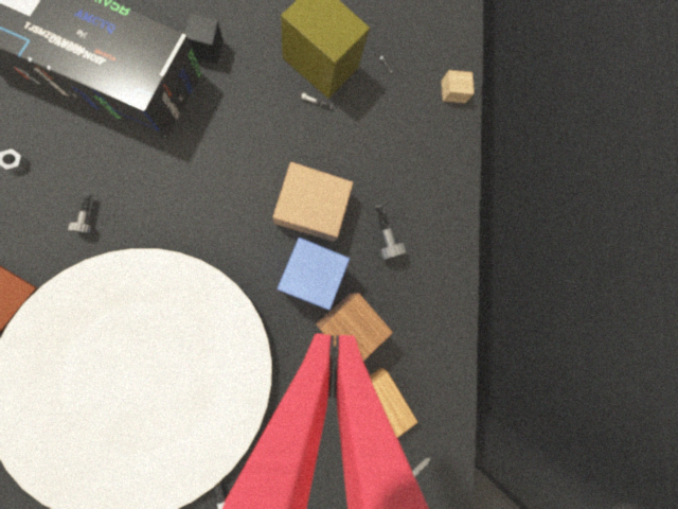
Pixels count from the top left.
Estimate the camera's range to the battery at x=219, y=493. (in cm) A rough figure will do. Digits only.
33

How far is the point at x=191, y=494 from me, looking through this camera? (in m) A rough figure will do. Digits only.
0.32

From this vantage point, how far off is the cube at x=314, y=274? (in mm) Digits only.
327

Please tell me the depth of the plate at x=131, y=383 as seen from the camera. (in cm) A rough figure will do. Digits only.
34

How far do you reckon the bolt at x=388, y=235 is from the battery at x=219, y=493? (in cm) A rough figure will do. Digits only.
33

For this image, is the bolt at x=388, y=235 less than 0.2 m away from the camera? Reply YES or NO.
NO

